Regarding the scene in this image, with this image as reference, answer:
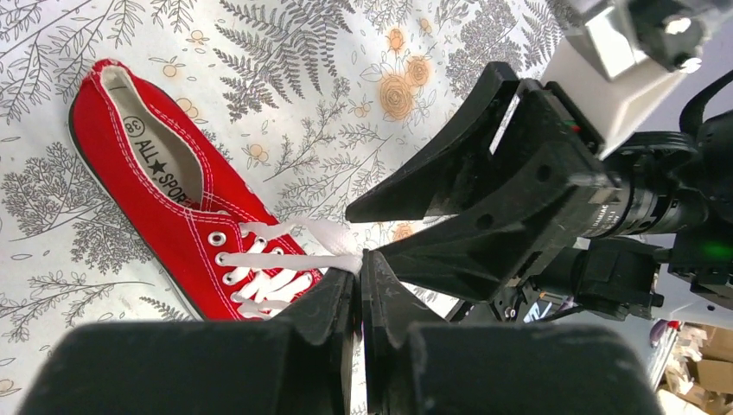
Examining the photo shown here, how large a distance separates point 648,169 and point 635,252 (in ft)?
0.857

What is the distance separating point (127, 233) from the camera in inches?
9.84

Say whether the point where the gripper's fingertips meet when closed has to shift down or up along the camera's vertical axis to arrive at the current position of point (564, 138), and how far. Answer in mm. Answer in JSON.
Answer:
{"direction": "up", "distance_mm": 49}

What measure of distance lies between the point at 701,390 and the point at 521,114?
11.078 ft

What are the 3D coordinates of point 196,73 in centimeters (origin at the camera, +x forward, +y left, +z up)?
(26.9, 12.5, 10.1)

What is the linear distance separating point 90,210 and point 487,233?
24.4 centimetres

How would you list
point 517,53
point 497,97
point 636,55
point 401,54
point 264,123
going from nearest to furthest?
point 636,55 < point 497,97 < point 264,123 < point 401,54 < point 517,53

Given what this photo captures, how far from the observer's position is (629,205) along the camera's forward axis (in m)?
0.185

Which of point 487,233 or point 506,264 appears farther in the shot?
point 506,264

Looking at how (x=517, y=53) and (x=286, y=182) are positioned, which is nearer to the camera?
(x=286, y=182)

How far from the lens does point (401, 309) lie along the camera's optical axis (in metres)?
0.085

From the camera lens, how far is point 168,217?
0.691 feet

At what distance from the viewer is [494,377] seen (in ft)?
0.100

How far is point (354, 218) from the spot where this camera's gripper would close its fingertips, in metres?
0.088

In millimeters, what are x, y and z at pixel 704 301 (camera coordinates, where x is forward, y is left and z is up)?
(338, -308, -82)

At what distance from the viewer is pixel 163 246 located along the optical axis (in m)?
0.228

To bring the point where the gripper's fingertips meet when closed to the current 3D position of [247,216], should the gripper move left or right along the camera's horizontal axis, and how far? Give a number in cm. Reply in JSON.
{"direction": "left", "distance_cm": 7.7}

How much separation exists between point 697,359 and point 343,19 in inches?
134.95

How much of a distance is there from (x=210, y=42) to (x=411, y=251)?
21.7 centimetres

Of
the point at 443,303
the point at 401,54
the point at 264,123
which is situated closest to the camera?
the point at 264,123

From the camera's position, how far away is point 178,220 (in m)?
0.211

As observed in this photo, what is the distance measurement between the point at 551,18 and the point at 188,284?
0.562 metres

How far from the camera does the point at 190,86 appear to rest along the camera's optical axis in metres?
0.267

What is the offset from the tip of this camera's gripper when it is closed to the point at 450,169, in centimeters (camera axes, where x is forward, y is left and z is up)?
(6.6, -5.0, 4.3)

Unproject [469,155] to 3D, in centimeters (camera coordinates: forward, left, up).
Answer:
(21.0, -5.7, 3.2)

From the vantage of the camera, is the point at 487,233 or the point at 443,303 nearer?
the point at 487,233

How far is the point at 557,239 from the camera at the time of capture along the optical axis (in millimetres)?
170
